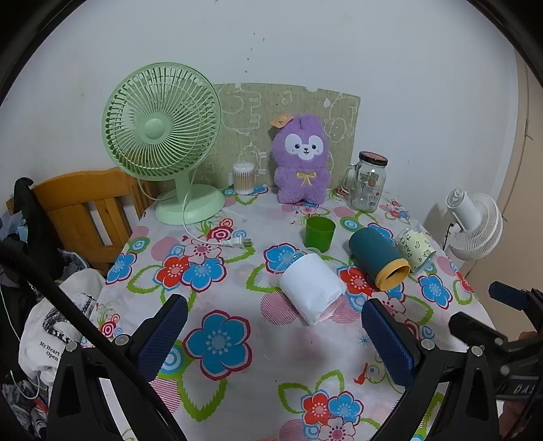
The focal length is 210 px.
Point (403, 277) has a depth from the camera of 29 centimetres.
The distance from the camera to point (349, 369) is 20 centimetres.
Between point (306, 211) and point (289, 274), the more distant from the lens is point (306, 211).
By my estimate, point (288, 79) is 40 centimetres from the camera.
Taking point (212, 281) as the reference, point (371, 221) is farther away by 16 centimetres.
